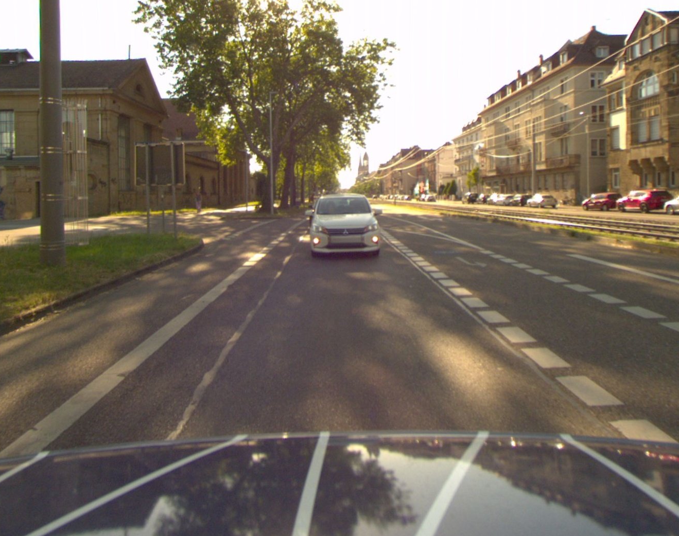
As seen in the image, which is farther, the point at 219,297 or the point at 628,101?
the point at 628,101

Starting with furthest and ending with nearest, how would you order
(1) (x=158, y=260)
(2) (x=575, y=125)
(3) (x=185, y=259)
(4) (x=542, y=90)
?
(4) (x=542, y=90), (2) (x=575, y=125), (3) (x=185, y=259), (1) (x=158, y=260)

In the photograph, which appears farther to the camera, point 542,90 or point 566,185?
point 542,90

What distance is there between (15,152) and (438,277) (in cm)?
3056

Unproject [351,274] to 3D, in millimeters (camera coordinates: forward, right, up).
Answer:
(9528, 221, -98)

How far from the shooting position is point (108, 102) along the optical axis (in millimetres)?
27917

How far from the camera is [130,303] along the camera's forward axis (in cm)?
753

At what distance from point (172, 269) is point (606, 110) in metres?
53.8

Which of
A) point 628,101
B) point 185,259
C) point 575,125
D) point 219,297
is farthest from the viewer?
point 575,125

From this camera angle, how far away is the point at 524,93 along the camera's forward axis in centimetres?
6243

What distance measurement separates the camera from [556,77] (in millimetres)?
53395

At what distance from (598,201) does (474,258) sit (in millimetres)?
33668

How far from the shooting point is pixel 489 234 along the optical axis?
1630 centimetres

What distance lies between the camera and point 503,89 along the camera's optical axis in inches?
2813

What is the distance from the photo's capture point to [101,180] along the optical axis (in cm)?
2777

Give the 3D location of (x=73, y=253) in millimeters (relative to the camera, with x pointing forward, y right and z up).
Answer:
(11182, -6435, 372)

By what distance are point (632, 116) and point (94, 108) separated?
137ft

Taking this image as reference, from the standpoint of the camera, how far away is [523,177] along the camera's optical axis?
65000 millimetres

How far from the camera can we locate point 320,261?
11229 millimetres

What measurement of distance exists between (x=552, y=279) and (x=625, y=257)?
325cm

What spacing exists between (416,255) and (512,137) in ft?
207

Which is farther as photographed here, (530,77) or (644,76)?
(530,77)

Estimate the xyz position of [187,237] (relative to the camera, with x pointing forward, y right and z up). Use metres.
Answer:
(15.61, -5.13, 1.05)
